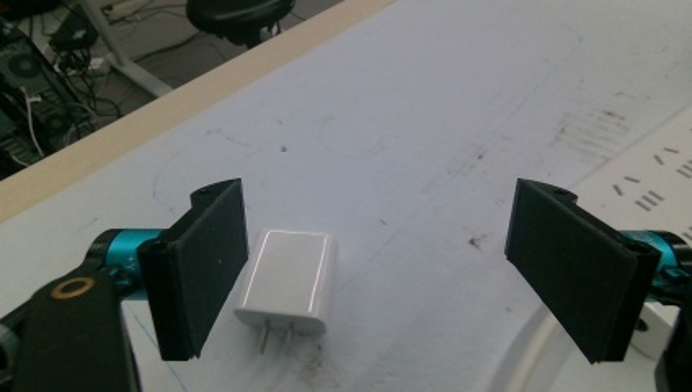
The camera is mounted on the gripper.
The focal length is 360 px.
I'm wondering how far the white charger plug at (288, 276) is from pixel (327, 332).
40 millimeters
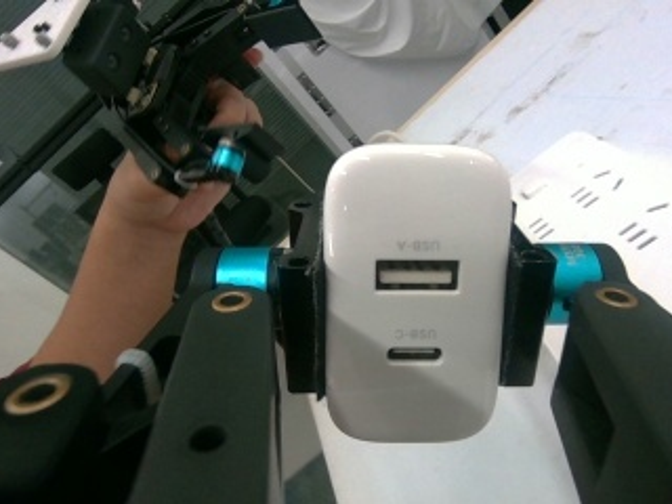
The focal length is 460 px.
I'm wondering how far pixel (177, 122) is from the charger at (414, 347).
220 millimeters
